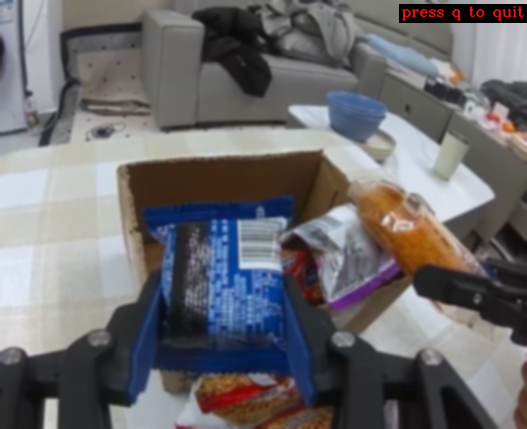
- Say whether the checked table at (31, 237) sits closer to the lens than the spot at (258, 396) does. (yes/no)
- no
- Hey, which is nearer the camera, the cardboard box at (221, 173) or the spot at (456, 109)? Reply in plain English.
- For the cardboard box at (221, 173) versus the spot at (456, 109), closer to the camera is the cardboard box at (221, 173).
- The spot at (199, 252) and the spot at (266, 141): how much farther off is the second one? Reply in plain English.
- The spot at (266, 141) is more remote from the camera than the spot at (199, 252) by 523 mm.
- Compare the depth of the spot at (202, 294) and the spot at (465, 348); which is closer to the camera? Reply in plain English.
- When the spot at (202, 294) and the spot at (465, 348) are compared by distance to the camera, the closer is the spot at (202, 294).
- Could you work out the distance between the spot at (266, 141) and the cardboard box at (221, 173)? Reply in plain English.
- A straight line from the spot at (266, 141) to the cardboard box at (221, 173) would be 343 mm long.
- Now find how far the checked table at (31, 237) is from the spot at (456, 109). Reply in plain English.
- The straight-line distance between the spot at (456, 109) and the checked table at (31, 237) is 1975 mm.
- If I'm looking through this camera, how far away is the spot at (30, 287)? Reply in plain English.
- The distance between the lens and the spot at (30, 287) is 295 mm.
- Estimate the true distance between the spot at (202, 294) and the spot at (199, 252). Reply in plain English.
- The spot at (202, 294) and the spot at (199, 252) sit about 17 mm from each other.
